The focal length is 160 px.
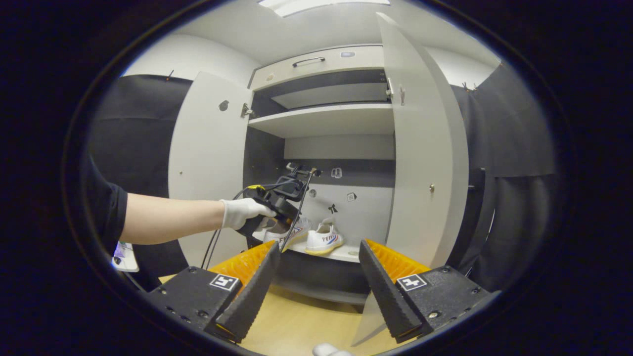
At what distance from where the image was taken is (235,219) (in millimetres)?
265

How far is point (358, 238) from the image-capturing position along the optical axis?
2.093 feet

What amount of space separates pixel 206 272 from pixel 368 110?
1.523 feet

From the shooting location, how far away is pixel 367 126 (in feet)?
1.67

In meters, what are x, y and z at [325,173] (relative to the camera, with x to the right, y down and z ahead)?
(0.036, -0.043, 0.701)

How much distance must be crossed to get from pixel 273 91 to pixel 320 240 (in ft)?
2.03

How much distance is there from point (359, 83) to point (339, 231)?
2.240 feet

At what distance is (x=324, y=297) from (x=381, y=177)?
0.56 metres

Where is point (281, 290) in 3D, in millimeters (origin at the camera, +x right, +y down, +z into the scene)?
(-161, 545, 527)

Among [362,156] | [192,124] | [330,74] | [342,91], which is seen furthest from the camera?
[362,156]

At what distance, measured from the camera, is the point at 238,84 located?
0.42 metres

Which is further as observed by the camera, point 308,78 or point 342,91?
point 342,91

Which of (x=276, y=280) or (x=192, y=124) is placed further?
(x=276, y=280)

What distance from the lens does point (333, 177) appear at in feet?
2.26

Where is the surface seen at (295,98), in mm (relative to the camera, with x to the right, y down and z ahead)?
(-93, -409, 592)

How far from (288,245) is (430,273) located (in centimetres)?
43.2

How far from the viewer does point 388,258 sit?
10.1 centimetres

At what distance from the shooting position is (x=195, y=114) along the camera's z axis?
1.018 feet

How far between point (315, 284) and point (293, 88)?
0.83m

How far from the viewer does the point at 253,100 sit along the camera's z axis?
502 millimetres

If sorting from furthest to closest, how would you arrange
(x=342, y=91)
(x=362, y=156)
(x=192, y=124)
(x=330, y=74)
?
(x=362, y=156), (x=342, y=91), (x=330, y=74), (x=192, y=124)

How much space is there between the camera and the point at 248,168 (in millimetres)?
543
